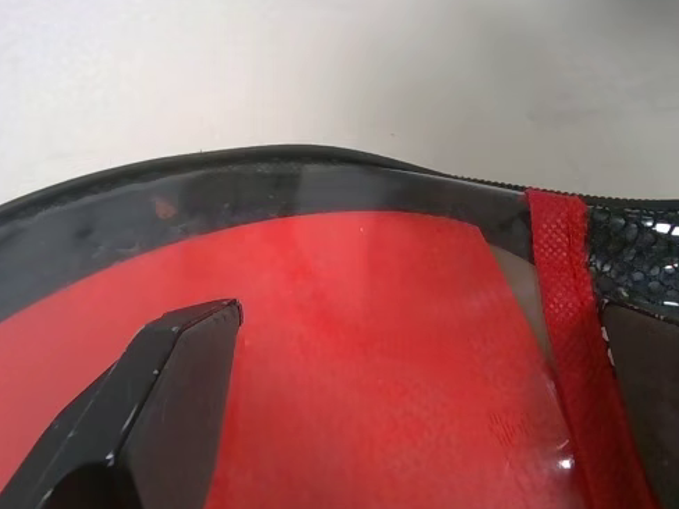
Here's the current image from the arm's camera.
[request] Which has more distance from the camera: pixel column 251, row 244 or pixel column 667, row 273? Use a full sentence.
[reply] Depth comparison of pixel column 667, row 273 and pixel column 251, row 244: the farther is pixel column 251, row 244.
[request] Find the distance between pixel column 374, row 494 and pixel column 564, row 111. Use a full sentence.
[reply] Taking depth into account, pixel column 374, row 494 and pixel column 564, row 111 are 13.1 centimeters apart.
[request] Pixel column 387, row 341 — depth? Use a full sentence.
[reply] Pixel column 387, row 341 has a depth from the camera of 10.9 centimeters.
[request] the depth at pixel column 374, row 494? Use a full sentence.
[reply] Judging by eye, pixel column 374, row 494 is 9.4 centimeters from the camera.
[request] Which is nearest the camera out of pixel column 210, row 395 and pixel column 529, row 192? Use a full sentence.
[reply] Between pixel column 529, row 192 and pixel column 210, row 395, the nearer to the camera turns out to be pixel column 210, row 395.
[request] Find the depth of pixel column 564, row 111. Use a full sentence.
[reply] The depth of pixel column 564, row 111 is 16.9 centimeters.
[request] Give the 3D distance separating pixel column 210, row 395 and pixel column 667, row 273. Use a full sentence.
[reply] Taking depth into account, pixel column 210, row 395 and pixel column 667, row 273 are 8.9 centimeters apart.
[request] Let me check the distance from pixel column 529, row 192 to pixel column 387, row 341. Use a full sentence.
[reply] The 3D distance between pixel column 529, row 192 and pixel column 387, row 341 comes to 4.4 centimeters.
